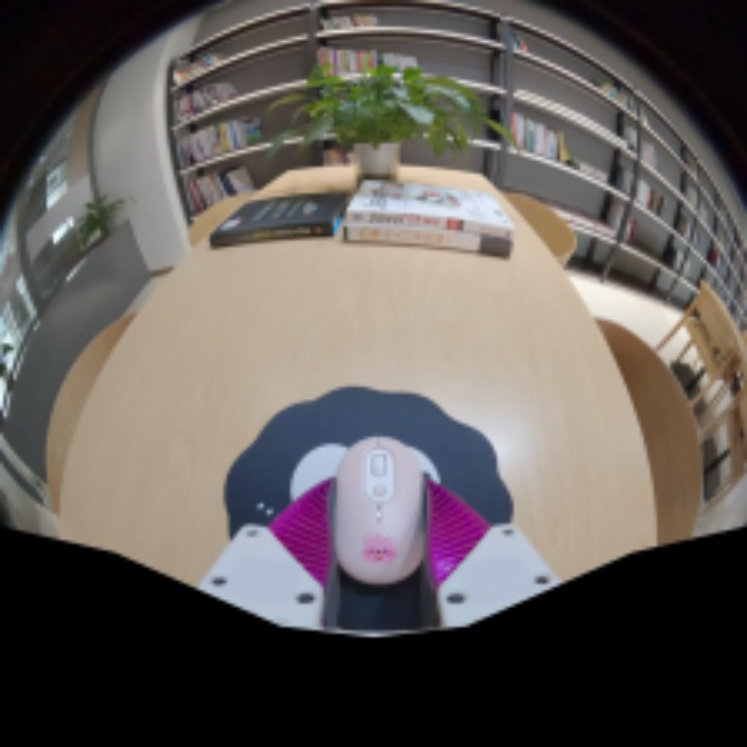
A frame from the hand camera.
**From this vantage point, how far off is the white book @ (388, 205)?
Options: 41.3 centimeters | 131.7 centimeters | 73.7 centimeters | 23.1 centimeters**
41.3 centimeters

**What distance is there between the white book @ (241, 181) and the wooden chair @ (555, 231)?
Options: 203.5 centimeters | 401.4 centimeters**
203.5 centimeters

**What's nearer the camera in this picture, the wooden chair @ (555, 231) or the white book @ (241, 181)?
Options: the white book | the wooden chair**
the wooden chair

